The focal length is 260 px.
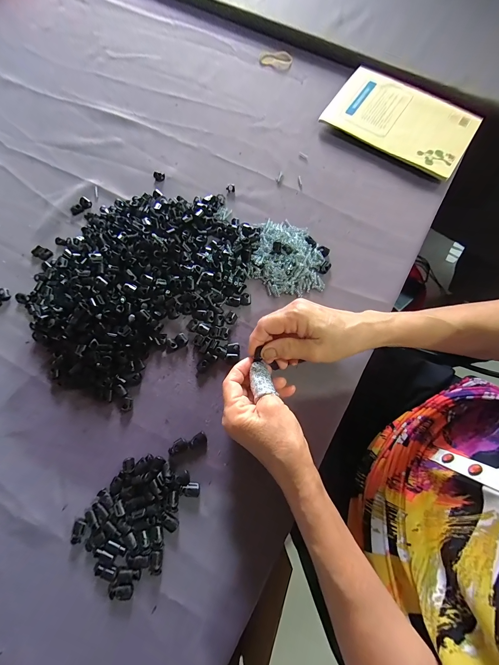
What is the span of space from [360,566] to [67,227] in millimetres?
509

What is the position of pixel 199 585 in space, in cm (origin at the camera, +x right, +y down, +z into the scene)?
(-4.9, 25.0, 26.0)

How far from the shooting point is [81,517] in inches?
10.78

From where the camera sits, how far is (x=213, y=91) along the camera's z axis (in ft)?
1.462

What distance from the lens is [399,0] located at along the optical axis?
0.589 m

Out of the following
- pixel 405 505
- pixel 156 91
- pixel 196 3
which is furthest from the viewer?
pixel 196 3

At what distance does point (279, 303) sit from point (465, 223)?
59.9 cm

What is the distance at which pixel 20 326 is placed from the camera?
0.331 meters

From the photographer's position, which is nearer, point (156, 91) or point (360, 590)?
point (360, 590)

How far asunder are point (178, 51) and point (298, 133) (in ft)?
0.938

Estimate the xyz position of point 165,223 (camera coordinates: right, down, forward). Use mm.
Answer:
(-107, -139, 338)

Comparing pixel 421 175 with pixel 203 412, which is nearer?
pixel 203 412

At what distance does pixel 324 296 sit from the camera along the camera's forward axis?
340 millimetres

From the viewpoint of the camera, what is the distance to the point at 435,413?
321 millimetres

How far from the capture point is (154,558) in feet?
0.851

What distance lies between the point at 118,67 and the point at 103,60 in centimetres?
3.3

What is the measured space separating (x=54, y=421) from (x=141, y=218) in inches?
10.42

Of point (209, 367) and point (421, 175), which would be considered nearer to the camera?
point (209, 367)

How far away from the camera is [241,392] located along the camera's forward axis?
259 mm

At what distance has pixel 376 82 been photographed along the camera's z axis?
1.415 feet

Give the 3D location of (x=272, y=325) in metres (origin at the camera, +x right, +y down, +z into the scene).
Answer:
(0.023, -0.007, 0.264)

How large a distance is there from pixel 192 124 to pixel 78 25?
349 millimetres

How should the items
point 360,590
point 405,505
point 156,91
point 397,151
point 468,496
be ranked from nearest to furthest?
point 360,590, point 468,496, point 405,505, point 397,151, point 156,91
